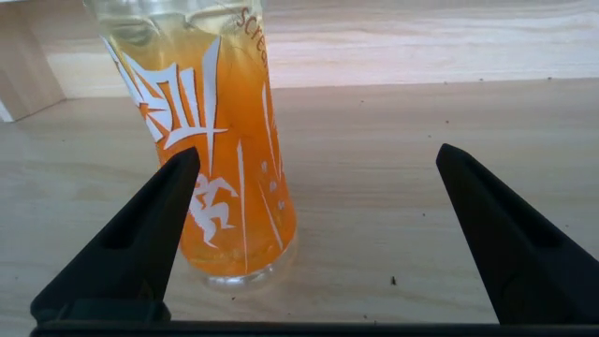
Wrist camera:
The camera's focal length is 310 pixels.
**The bottle at 220,160 — depth, in mm? Just the number.**
133

**Camera distance of the surface at 357,81, in mm? Just the number.**
463

**Where along the depth axis is the surface at 241,40, counting from the camera, in mm? Just the number.**
109

**what depth is the surface at 438,63 at
In mm, please. Just the number.**
432

**More than 200 mm between the camera and the surface at 204,221?**
Nope.

**Work out whether the surface at 85,37 or the surface at 21,140 is the more distant one.**
surface at 85,37

**The surface at 417,65 is how far from the camera, in mm? Just the number.**
437

**How far apart are the surface at 85,37 and the bottle at 220,160 in real space, point to point, in mm? Just the number.**
515

